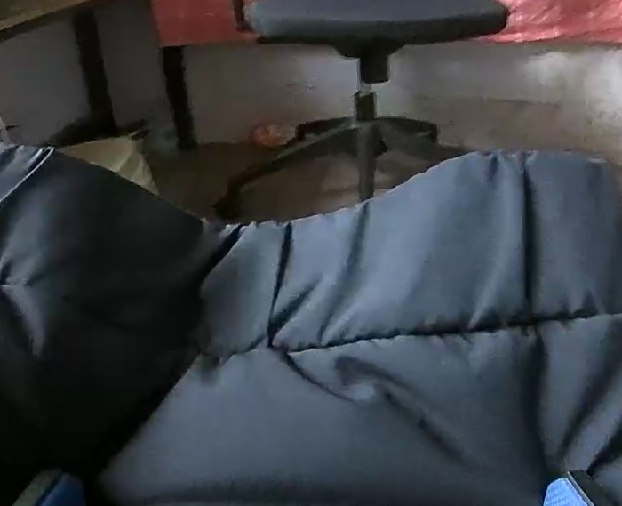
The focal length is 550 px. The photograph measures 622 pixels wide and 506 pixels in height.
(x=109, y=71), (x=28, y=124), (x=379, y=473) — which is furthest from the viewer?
(x=109, y=71)

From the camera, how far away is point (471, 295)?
11.1 cm

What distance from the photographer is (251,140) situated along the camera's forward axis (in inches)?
66.01

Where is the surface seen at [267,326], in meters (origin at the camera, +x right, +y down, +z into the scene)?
(-0.010, 0.017, 0.123)

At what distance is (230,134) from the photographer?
1.684m

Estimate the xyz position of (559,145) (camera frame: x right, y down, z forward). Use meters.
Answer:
(0.717, -0.329, 1.462)

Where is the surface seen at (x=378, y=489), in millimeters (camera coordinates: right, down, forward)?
(13, 46, 99)

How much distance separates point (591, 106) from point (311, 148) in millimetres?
815

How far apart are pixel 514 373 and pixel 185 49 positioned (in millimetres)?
1652

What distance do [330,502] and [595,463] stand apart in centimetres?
5.7

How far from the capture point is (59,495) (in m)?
0.090

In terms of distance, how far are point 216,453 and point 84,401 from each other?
33 mm

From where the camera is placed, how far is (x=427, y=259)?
11.5 centimetres

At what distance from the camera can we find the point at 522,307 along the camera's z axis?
0.108m

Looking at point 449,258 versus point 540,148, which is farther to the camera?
point 540,148

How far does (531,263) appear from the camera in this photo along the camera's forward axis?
112 mm

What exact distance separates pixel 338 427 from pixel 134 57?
1733mm

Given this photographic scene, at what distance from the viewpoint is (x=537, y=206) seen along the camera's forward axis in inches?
4.60

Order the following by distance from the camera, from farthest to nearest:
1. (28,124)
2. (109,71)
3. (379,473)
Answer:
(109,71)
(28,124)
(379,473)

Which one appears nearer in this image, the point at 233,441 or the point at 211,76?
the point at 233,441

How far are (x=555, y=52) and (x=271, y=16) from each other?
854 millimetres

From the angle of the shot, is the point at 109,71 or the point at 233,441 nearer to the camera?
the point at 233,441

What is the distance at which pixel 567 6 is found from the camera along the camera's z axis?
123.1cm
